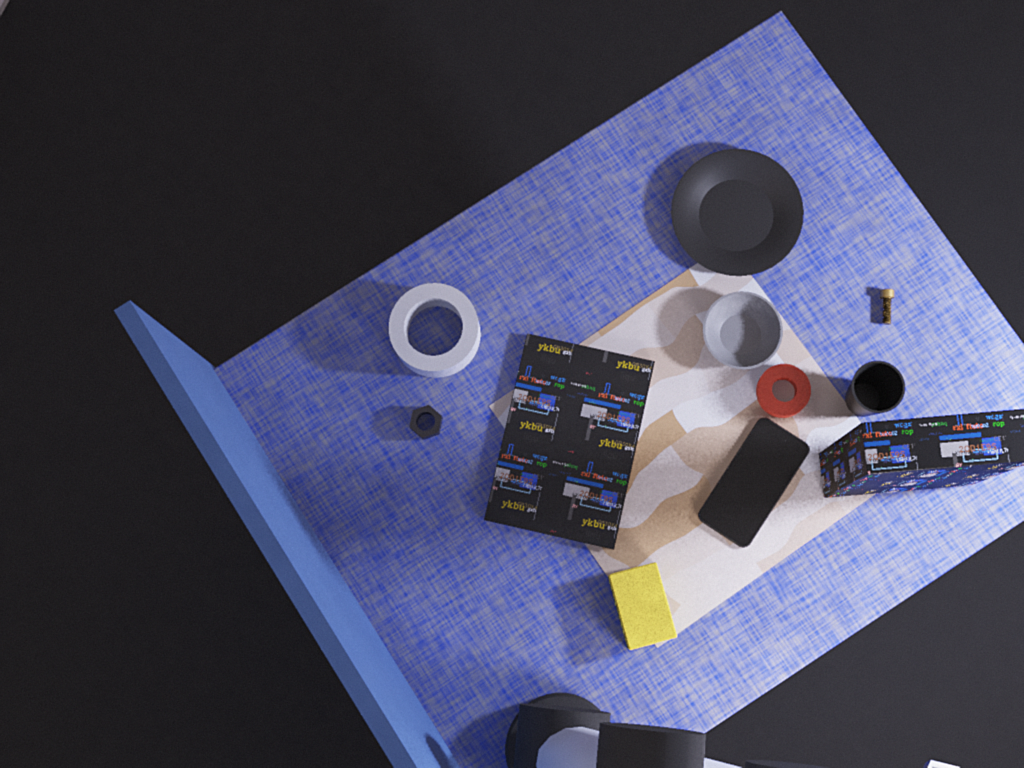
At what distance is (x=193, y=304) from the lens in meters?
2.729

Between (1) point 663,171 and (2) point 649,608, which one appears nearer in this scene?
(2) point 649,608

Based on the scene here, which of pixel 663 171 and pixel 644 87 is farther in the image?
pixel 644 87

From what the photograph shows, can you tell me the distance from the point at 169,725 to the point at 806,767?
137.8 cm

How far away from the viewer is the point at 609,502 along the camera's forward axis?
6.312 ft

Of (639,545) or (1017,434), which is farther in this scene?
(639,545)

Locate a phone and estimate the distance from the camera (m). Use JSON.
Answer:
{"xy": [753, 482], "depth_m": 1.924}

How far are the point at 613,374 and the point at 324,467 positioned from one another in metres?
0.394

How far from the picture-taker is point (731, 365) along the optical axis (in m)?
1.926

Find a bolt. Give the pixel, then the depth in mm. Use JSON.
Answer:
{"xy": [887, 305], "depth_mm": 1951}

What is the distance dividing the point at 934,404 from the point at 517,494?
551 millimetres

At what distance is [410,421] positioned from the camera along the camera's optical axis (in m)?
1.940

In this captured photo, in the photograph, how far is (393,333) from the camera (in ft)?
6.340

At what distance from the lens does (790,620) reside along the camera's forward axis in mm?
1903

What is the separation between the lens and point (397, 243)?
2735mm

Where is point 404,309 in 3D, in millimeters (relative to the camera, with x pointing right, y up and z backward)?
(-138, 96, -1937)

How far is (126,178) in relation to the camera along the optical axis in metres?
2.773

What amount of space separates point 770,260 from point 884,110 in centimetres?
92.0

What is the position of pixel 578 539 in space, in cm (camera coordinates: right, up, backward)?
(8.5, -19.8, -191.7)
